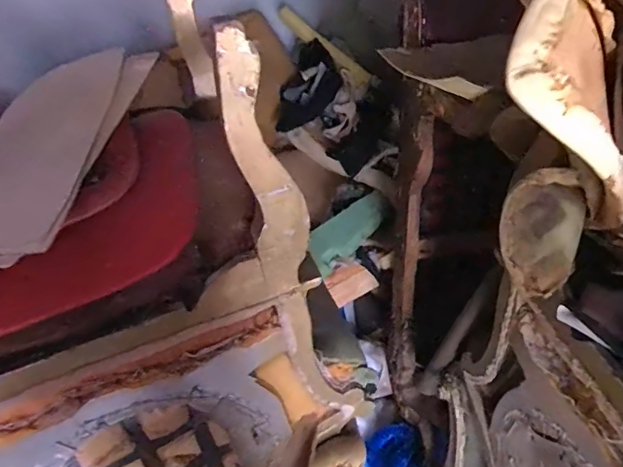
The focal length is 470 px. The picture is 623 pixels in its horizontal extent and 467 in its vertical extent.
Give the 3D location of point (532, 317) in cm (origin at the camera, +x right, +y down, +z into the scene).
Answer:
(31.7, 12.1, 65.3)

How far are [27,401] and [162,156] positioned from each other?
13.81 inches

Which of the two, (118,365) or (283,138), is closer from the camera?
(118,365)

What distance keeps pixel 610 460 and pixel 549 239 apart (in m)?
0.265

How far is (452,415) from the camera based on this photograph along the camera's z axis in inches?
38.48

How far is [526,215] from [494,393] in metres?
0.458

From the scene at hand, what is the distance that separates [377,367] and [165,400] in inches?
35.78

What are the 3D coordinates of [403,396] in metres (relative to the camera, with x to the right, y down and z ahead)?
(0.265, 0.469, 1.335)

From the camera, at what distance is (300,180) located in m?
1.689

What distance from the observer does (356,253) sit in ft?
4.782

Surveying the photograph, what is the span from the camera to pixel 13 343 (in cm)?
55.1

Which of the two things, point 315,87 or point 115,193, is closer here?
point 115,193

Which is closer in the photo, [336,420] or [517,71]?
[517,71]

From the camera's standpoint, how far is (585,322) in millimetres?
519

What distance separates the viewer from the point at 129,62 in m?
0.734

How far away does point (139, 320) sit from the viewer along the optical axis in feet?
1.950

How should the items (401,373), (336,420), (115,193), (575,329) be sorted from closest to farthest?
(575,329)
(115,193)
(336,420)
(401,373)

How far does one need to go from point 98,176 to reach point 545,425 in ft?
2.233

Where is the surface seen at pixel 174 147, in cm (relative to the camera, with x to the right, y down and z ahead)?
(-19.6, -12.3, 69.0)

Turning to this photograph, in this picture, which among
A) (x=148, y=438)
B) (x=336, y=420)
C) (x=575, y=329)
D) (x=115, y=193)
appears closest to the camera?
(x=575, y=329)

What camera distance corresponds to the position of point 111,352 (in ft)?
1.982

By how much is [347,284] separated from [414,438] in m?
0.486

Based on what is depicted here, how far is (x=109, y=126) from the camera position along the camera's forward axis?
658mm
